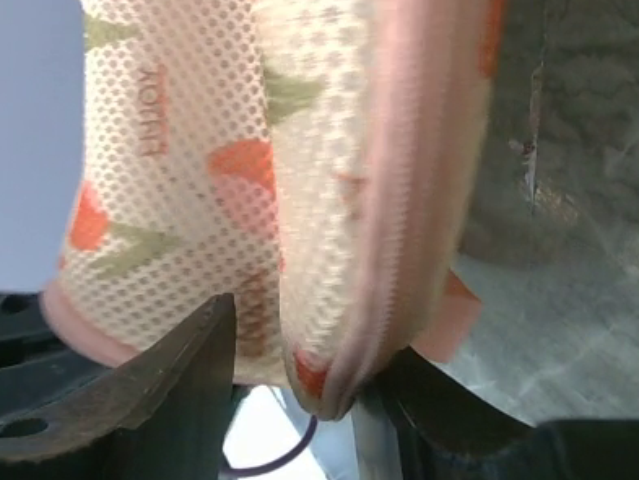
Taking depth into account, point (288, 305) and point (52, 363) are 8.8 cm apart.
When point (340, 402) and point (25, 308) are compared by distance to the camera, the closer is point (340, 402).
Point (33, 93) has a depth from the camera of 62.8 cm.
